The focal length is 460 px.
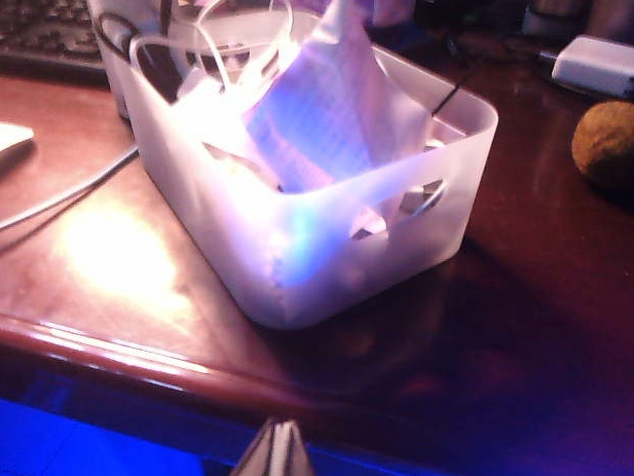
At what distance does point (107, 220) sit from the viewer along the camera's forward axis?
0.303 meters

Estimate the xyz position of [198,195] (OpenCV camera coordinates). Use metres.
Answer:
(-0.062, -0.022, 0.246)

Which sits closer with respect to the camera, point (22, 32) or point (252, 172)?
point (252, 172)

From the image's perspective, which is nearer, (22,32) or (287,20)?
(287,20)

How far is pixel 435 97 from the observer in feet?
0.907

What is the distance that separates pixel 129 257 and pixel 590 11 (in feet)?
1.891

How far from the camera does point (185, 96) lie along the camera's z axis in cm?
29.0

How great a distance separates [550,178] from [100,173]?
13.01 inches

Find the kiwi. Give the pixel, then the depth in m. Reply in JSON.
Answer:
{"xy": [611, 145], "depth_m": 0.318}

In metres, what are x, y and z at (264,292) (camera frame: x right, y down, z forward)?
(-0.025, 0.026, 0.226)

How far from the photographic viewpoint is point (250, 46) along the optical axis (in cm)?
34.9

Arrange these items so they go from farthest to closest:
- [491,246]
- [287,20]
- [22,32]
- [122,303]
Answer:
[22,32] > [287,20] > [491,246] > [122,303]

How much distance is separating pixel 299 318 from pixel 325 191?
74mm

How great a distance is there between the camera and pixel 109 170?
1.125 feet

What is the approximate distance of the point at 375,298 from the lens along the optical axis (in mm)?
258

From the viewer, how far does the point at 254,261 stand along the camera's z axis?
0.219 meters

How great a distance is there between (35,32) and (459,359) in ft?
1.735

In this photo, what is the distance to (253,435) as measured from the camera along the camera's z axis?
0.215m

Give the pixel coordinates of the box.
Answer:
(299, 190)
